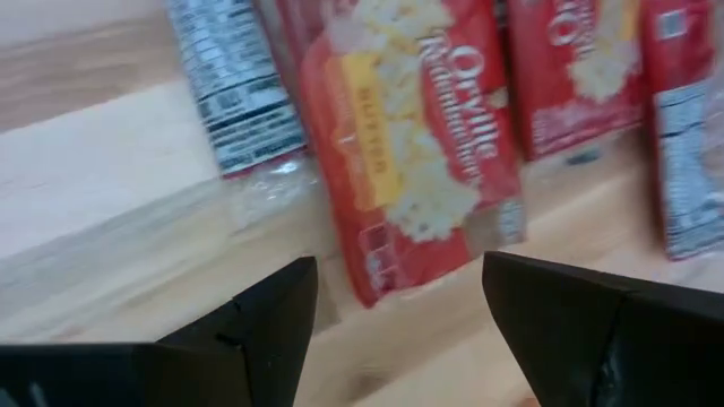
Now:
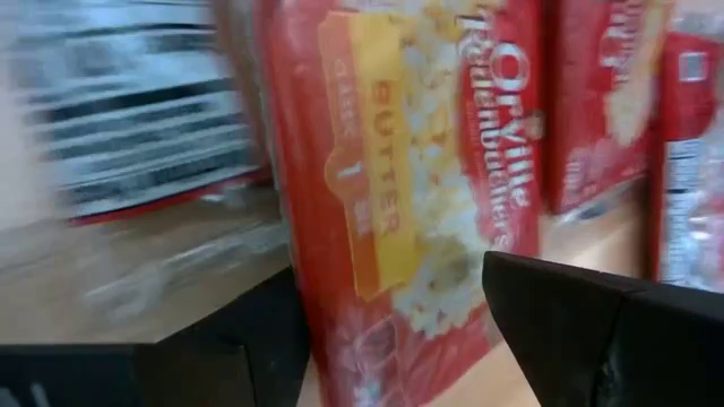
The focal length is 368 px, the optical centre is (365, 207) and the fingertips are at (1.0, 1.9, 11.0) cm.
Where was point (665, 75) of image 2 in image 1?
[645, 35]
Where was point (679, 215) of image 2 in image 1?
[675, 155]
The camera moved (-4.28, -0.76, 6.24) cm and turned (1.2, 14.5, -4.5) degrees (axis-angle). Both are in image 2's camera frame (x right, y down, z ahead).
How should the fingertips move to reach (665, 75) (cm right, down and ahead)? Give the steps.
In image 1: (645, 35)
Lens distortion: small
With the camera's turn undone = (645, 35) rotated by (-1.2, -14.5, 4.5) degrees = (528, 83)
Parallax in x = 528 - 665 = -137 px
Pixels from centre = 528 - 365 = 163 px
Depth = (focal length × move right - pixels from centre × move ahead) / parallax = (368 × (-4.28) - 163 × 6.24) / (-137) = (-1575.04 - 1017.12) / (-137) = -2592.16 / (-137) = 18.9 cm
Right of the camera ≈ 15.7 cm
Down from the camera ≈ -6.9 cm
From the fingertips = (right, down, depth) - fingertips = (15.7, -6.9, 18.9) - (1.0, 1.9, 11.0) = (14.7, -8.8, 7.9) cm
Between the fingers? no
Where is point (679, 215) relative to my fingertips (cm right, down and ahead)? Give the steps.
In image 1: (675, 155)
Lens distortion: small
With the camera's turn undone = (675, 155) rotated by (-1.2, -14.5, 4.5) degrees = (543, 188)
Parallax in x = 543 - 679 = -136 px
Pixels from centre = 543 - 365 = 178 px
Depth = (focal length × move right - pixels from centre × move ahead) / parallax = (368 × (-4.28) - 178 × 6.24) / (-136) = (-1575.04 - 1110.72) / (-136) = -2685.76 / (-136) = 19.7 cm
Right of the camera ≈ 17.1 cm
Down from the camera ≈ 0.4 cm
From the fingertips = (right, down, depth) - fingertips = (17.1, 0.4, 19.7) - (1.0, 1.9, 11.0) = (16.1, -1.5, 8.7) cm
Between the fingers? no
